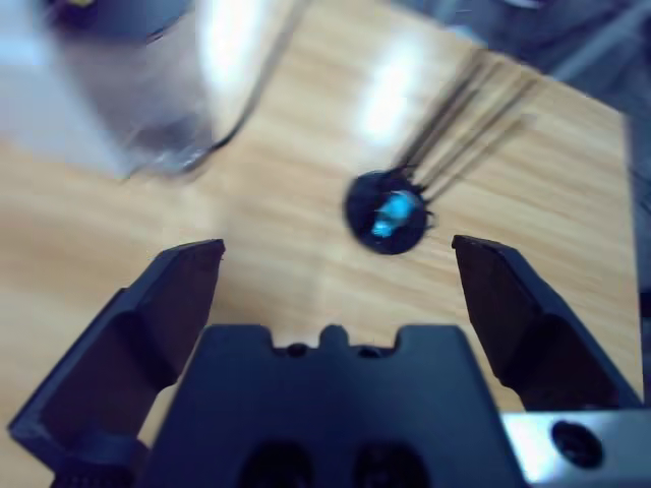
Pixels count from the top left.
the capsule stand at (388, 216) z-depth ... 0.319 meters
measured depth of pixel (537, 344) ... 0.080 meters
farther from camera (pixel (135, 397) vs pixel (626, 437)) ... Pixel (135, 397)
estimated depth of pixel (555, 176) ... 0.450 meters
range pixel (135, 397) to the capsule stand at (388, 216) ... 0.276 meters
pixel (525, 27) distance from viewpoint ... 1.789 meters
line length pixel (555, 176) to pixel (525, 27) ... 2.026 meters
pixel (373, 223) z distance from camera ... 0.342 meters
